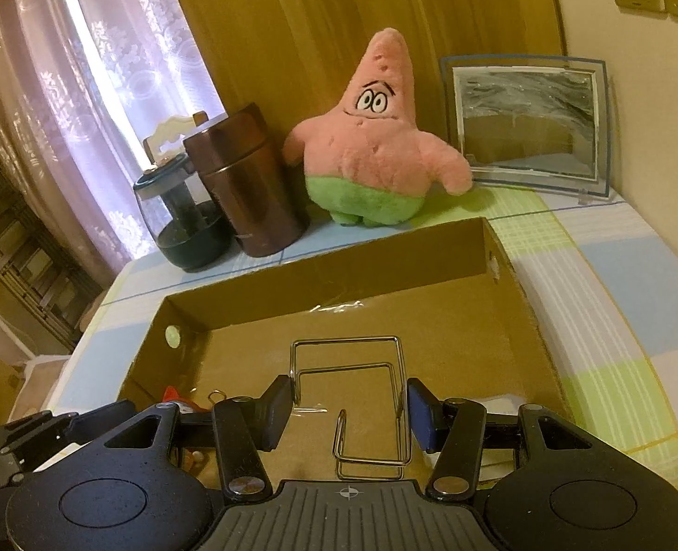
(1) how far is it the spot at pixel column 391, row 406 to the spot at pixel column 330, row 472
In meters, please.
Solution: 0.068 m
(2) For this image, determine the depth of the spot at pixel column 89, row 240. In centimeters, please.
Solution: 160.4 cm
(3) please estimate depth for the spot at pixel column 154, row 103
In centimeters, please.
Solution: 116.9 cm
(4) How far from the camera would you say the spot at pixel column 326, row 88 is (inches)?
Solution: 16.6 in
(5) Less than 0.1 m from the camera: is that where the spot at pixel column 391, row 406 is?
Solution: nope
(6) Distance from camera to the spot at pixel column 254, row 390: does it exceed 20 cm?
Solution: yep
